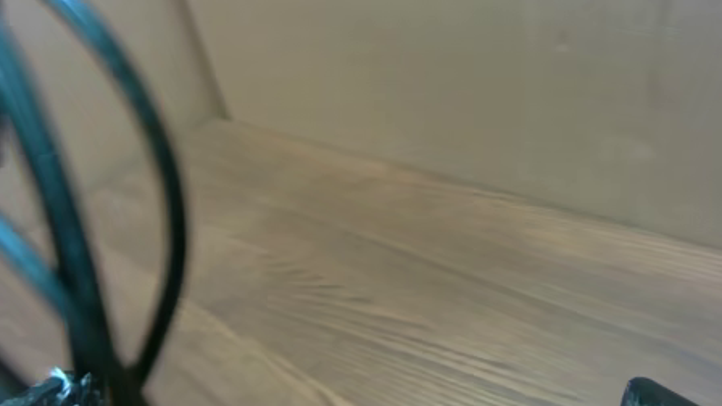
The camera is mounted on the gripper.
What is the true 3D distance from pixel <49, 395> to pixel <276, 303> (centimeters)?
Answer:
Straight line: 59.0 cm.
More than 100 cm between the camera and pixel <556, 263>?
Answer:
nope
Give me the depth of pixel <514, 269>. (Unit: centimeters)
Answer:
Pixel <514, 269> sits about 62.2 cm away.
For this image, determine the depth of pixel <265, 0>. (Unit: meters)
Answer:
Close to 0.864 m.
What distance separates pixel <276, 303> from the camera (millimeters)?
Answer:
Looks like 657 mm.
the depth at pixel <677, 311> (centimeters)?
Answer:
Roughly 53.1 cm.
